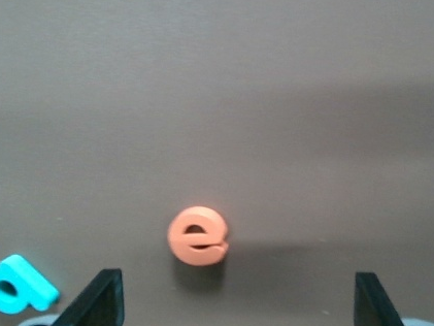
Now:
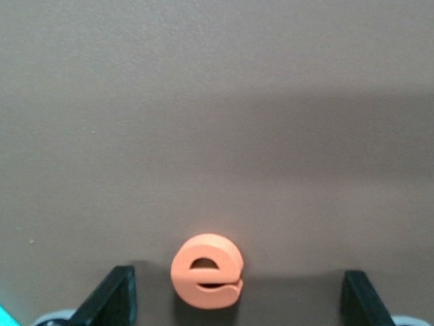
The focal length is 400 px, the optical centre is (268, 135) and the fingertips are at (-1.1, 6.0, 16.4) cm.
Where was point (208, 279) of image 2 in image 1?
[197, 242]
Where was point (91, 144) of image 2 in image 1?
[102, 139]
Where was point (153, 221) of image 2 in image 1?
[153, 197]
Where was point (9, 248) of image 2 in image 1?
[42, 224]
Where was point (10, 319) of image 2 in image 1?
[46, 281]
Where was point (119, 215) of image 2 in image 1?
[126, 193]
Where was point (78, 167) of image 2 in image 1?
[93, 158]
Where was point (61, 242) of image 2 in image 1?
[82, 218]
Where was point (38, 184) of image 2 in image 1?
[61, 172]
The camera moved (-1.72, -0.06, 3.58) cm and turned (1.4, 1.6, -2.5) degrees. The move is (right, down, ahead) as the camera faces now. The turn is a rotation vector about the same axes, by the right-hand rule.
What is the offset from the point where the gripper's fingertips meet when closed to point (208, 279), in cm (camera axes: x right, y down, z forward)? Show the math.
In image 1: (197, 242)
Lens distortion: small
Corrected for the turn = (197, 242) rotated by (-1.4, -1.6, 2.5) degrees = (180, 250)
Disparity in y = 250 - 279 = -29 px
Pixels from centre = 250 - 135 = 115 px
Depth = (focal length × move down - pixels from centre × move ahead) / disparity = (400 × (-0.06) - 115 × 3.58) / (-29) = (-24 - 411.7) / (-29) = -435.7 / (-29) = 15.0 cm
Right of the camera = (x - centre x) × depth / focal length = (208 - 268) × 15.0 / 400 = -2.2 cm
Down from the camera = (y - centre y) × depth / focal length = (279 - 135) × 15.0 / 400 = 5.4 cm
From the fingertips = (right, down, depth) - fingertips = (-2.2, 5.4, 15.0) - (-1.1, 6.0, 16.4) = (-1.1, -0.6, -1.4) cm
Would the fingertips close on that exact spot? yes
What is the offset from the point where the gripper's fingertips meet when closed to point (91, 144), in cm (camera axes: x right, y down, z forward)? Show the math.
In image 1: (102, 139)
Lens distortion: small
Corrected for the turn = (102, 139) rotated by (-1.4, -1.6, 2.5) degrees = (88, 141)
Disparity in x = 88 - 91 = -3 px, too small to triangulate
Estimated depth ≈ 14.7 cm
Right of the camera = (x - centre x) × depth / focal length = (91 - 268) × 14.7 / 400 = -6.5 cm
Down from the camera = (y - centre y) × depth / focal length = (144 - 135) × 14.7 / 400 = 0.3 cm
From the fingertips = (right, down, depth) - fingertips = (-6.5, 0.3, 14.7) - (-1.1, 6.0, 16.4) = (-5.4, -5.7, -1.7) cm
Would the fingertips close on that exact spot? no
